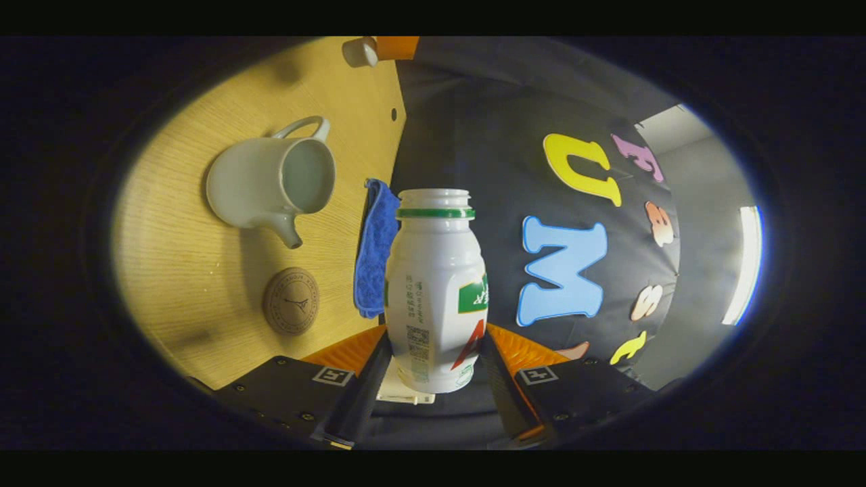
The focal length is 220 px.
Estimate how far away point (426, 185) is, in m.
0.549
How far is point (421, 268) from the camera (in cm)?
9.9
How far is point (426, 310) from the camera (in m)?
0.103
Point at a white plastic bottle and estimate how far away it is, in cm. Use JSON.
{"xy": [437, 296], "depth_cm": 10.0}
